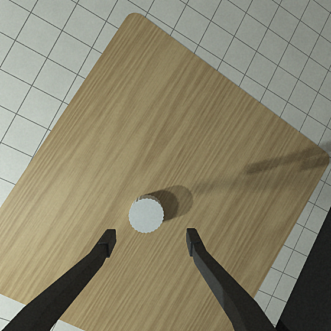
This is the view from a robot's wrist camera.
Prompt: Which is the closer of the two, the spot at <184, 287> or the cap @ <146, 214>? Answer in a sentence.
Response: For the spot at <184, 287> versus the cap @ <146, 214>, closer to the camera is the cap @ <146, 214>.

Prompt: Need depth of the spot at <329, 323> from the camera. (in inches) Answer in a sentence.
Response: From where the picture was taken, the spot at <329, 323> is about 54.1 in away.

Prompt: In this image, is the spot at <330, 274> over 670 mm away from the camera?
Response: Yes

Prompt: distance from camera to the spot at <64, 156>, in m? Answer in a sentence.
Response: The distance between the lens and the spot at <64, 156> is 0.207 m.

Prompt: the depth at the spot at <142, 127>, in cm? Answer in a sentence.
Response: From the lens, the spot at <142, 127> is about 21.9 cm away.

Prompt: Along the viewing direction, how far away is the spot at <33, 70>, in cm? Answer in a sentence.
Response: Along the camera's viewing axis, the spot at <33, 70> is 20.1 cm out.

